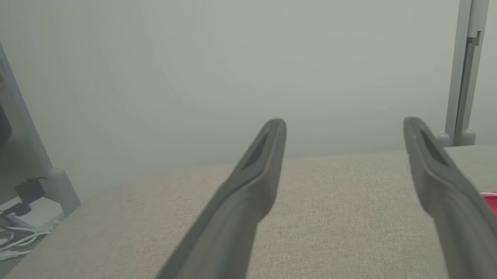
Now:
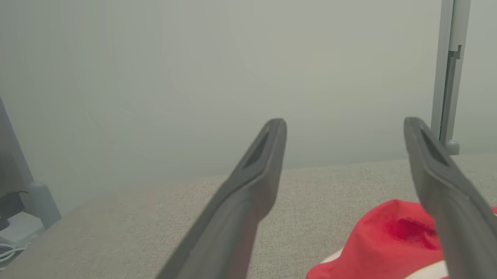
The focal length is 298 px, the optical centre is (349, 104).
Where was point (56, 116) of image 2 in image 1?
[73, 105]
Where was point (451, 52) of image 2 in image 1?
[470, 39]
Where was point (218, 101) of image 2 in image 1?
[232, 90]
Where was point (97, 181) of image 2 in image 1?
[115, 168]
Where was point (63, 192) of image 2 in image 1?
[81, 179]
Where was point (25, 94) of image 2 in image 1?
[42, 83]
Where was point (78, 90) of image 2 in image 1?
[94, 79]
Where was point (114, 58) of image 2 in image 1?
[128, 46]
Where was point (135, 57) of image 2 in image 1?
[148, 45]
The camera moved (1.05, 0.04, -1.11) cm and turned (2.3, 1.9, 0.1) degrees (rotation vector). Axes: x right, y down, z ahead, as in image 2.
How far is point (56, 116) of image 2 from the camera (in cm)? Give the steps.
Same point in image 1: (73, 105)
Lens distortion: too large to triangulate
Estimated depth ~ 62.0 cm
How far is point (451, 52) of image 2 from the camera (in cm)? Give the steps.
Same point in image 1: (470, 39)
Lens distortion: small
Corrected for the turn = (470, 39) rotated by (-2.3, -1.9, -0.1) degrees = (458, 52)
Parallax in x = 458 - 451 = 7 px, too small to triangulate
Estimated depth ~ 74.0 cm
